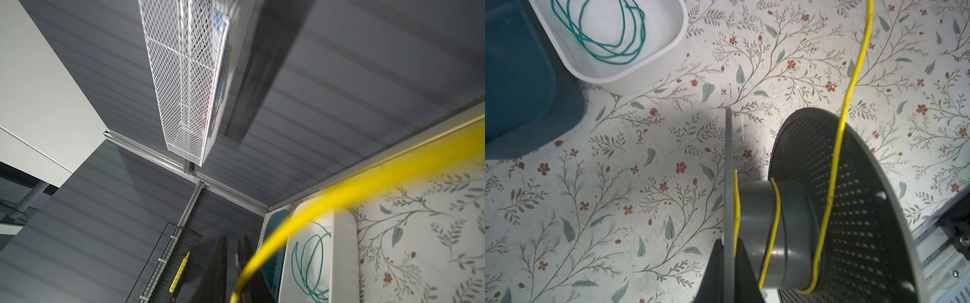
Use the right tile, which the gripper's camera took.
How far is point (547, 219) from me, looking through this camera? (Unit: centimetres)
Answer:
24.0
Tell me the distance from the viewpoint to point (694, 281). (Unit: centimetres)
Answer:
24.1
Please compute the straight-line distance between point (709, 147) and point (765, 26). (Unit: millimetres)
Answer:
222
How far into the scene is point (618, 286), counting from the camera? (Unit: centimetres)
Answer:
23.5
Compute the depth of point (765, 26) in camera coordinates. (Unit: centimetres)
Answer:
29.7
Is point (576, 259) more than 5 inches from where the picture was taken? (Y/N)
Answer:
Y
